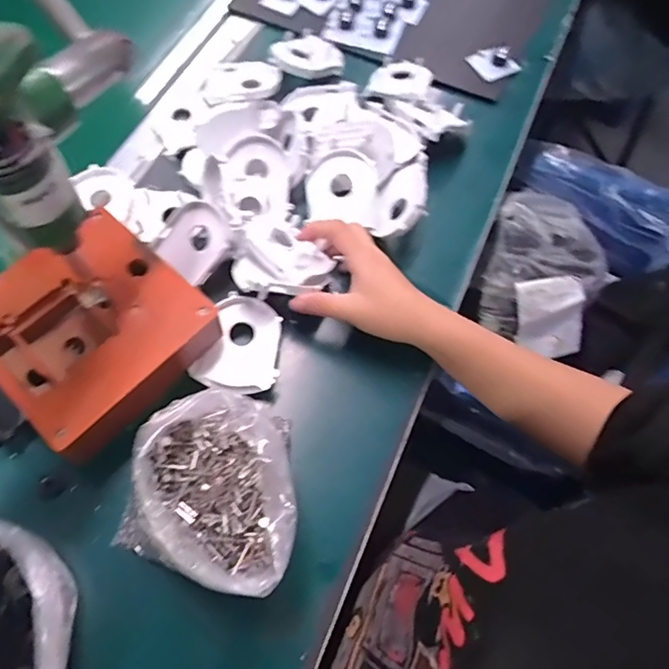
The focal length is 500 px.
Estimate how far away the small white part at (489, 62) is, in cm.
60.3
